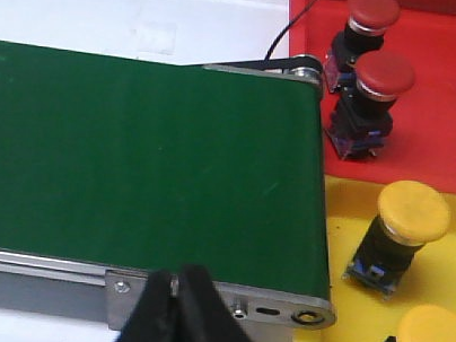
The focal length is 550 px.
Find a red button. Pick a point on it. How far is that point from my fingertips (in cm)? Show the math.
Where the fingertips would meet: at (186, 313), depth: about 11.7 cm
Red button: at (373, 9), depth: about 39.3 cm
Ahead = object depth - fingertip depth = 39.3 - 11.7 = 27.6 cm
Right of the fingertips: about 13.8 cm
Down from the fingertips: about -13.8 cm
Total distance = sqrt(ahead^2 + right^2 + down^2) = sqrt(27.6^2 + 13.8^2 + (-13.8)^2) = 33.8 cm
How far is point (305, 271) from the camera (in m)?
0.28
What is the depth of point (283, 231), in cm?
28.9
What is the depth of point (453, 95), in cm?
45.4
